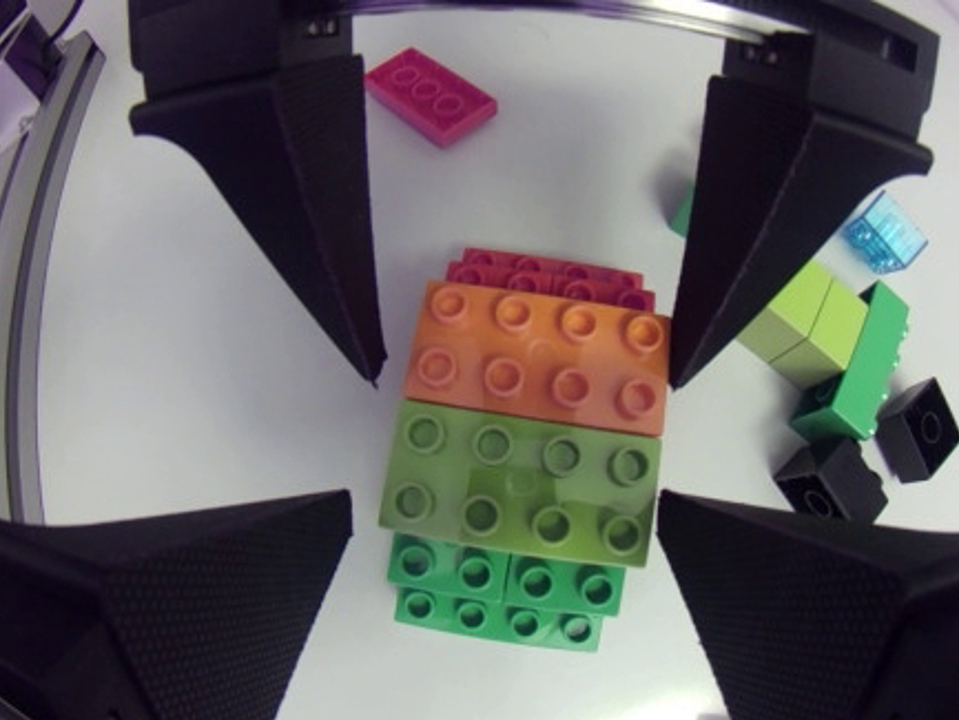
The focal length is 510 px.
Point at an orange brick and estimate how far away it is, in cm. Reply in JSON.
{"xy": [528, 355], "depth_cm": 11.7}
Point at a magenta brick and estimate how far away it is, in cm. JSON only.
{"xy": [421, 89], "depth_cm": 20.4}
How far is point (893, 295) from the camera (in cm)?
15.5
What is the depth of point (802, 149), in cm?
6.5
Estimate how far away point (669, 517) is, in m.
0.104
